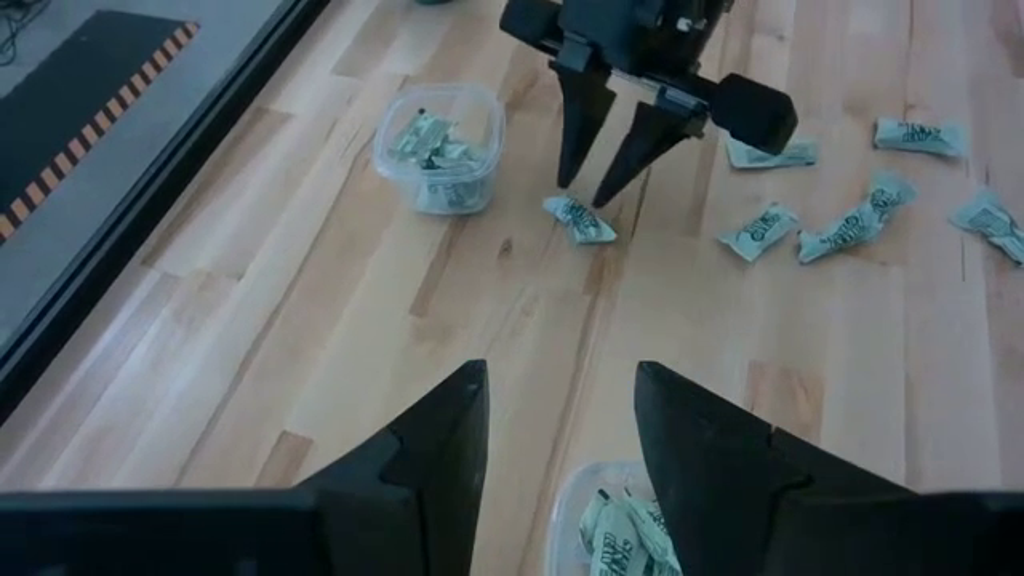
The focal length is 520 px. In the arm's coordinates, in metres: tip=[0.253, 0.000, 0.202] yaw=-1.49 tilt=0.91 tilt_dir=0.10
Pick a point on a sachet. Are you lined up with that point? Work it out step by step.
Sachet: at (580, 220)
Spot straight below the gripper: (549, 510)
Offset right in the picture ≈ 0.030 m
Offset up in the picture ≈ 0.196 m
Picture right, in the arm's axes = (cos(yaw), sin(yaw)) = (cos(-1.49), sin(-1.49)) = (0.081, -0.997)
Picture up, in the arm's axes = (-sin(yaw), cos(yaw)) = (0.997, 0.081)
Move = offset right * picture right + offset up * picture up = 0.030 * (0.081, -0.997) + 0.196 * (0.997, 0.081) = (0.198, -0.014) m
Goal = tip + move = (0.253, 0.000) + (0.198, -0.014) = (0.451, -0.014) m
Length of the move = sqrt(0.198^2 + (-0.014)^2) = 0.198 m
Lined up (within 0.02 m)? 0.198 >= 0.02, so no
